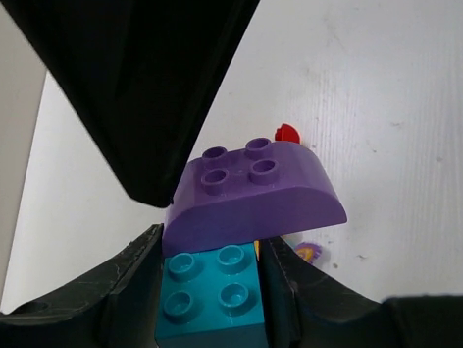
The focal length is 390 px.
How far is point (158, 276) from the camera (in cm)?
13.2
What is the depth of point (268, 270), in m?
0.120
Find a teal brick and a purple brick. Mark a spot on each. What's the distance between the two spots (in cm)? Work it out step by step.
Teal brick: at (210, 327), depth ≈ 10.5 cm
Purple brick: at (265, 190), depth ≈ 11.7 cm
Gap across the image ≈ 4.1 cm
Depth gap = 11.7 - 10.5 = 1.2 cm
Total distance = √(gap across the image² + depth gap²) = √(4.1² + 1.2²) = 4.3 cm
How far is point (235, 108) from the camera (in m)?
0.470
